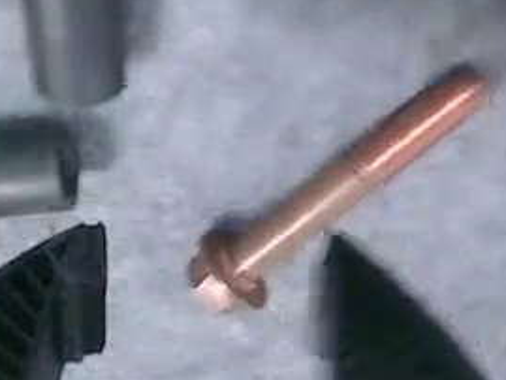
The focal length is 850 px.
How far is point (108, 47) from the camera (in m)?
0.150
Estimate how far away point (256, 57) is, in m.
0.167
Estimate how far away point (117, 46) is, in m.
0.152
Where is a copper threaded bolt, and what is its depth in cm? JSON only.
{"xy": [230, 264], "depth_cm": 18.4}
